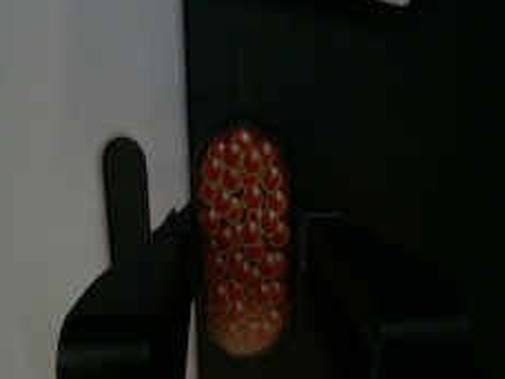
As the crow flies, the salmon roe sushi near (x=242, y=240) to the dark bench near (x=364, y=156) is 3 in.
